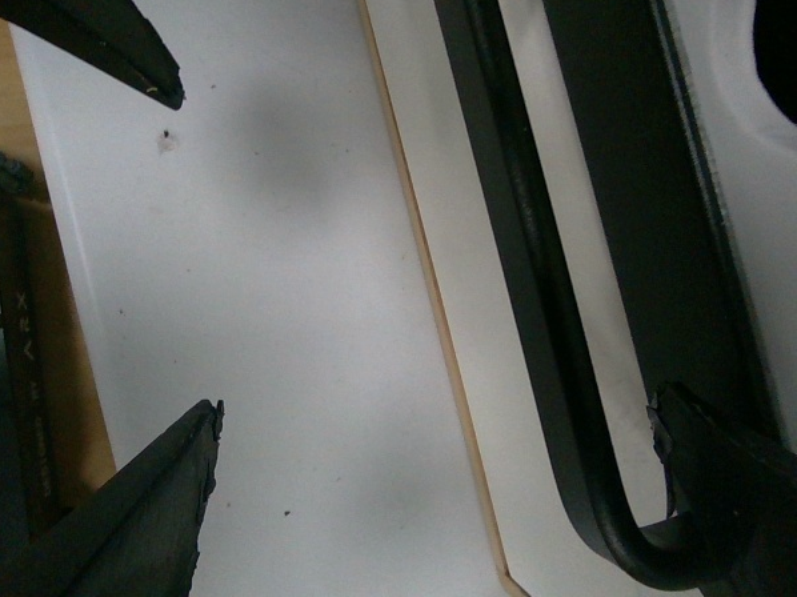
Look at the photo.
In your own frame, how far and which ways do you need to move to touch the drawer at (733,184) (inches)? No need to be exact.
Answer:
Right 2 inches, up 2 inches, forward 0 inches
